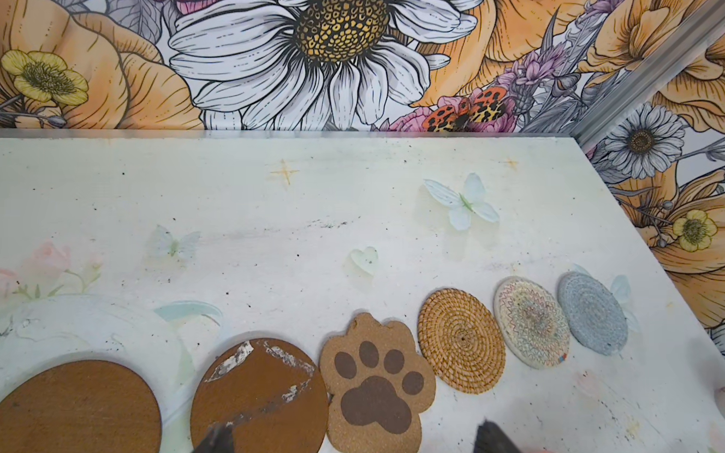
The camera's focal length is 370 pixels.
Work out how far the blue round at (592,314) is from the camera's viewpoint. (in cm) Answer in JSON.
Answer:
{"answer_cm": 48.7}
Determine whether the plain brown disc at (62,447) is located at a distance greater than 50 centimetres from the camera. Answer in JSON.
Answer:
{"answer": false}
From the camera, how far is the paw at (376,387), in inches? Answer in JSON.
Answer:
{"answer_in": 13.3}
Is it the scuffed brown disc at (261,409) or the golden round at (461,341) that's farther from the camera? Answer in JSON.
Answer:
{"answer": "golden round"}
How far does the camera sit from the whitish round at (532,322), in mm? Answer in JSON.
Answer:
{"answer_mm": 443}
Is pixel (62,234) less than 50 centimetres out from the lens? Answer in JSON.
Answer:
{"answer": true}
